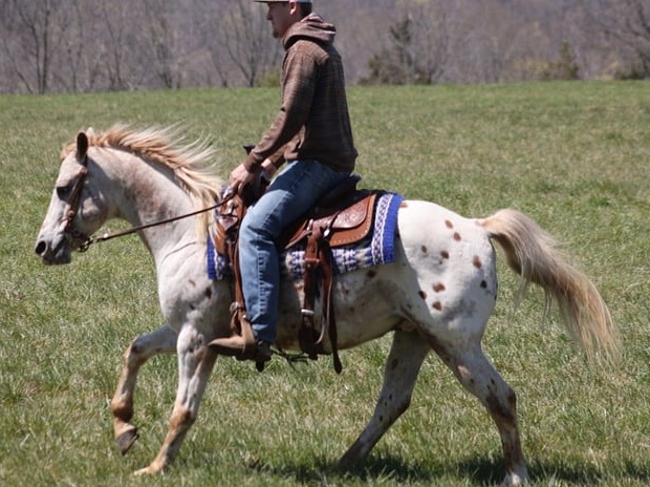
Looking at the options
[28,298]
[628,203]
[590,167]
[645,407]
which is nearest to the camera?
[645,407]

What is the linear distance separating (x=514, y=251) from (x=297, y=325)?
4.42ft

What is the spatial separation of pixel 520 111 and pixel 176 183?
5067cm

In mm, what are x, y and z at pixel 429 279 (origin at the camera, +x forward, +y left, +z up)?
(12190, -570, -198)

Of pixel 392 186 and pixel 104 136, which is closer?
pixel 104 136

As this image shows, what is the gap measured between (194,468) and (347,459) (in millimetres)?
943

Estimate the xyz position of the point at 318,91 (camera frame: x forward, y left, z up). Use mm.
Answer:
(12518, 38, 851)

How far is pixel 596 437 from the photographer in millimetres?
14121

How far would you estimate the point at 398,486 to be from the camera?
476 inches

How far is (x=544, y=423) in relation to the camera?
14652 mm

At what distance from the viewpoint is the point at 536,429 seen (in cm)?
1440

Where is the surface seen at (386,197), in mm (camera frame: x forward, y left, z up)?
(12593, -347, 258)

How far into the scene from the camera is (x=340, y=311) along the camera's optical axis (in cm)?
1250

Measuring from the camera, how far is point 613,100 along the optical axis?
6800 centimetres

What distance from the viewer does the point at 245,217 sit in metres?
12.6

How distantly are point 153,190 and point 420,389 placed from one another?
3452 mm

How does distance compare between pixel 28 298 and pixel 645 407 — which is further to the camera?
pixel 28 298

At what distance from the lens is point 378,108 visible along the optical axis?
6829cm

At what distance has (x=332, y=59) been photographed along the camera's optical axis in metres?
12.5

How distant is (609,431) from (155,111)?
176 ft

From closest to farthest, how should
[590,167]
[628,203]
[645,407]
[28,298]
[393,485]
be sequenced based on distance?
1. [393,485]
2. [645,407]
3. [28,298]
4. [628,203]
5. [590,167]

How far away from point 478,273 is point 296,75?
1478 millimetres
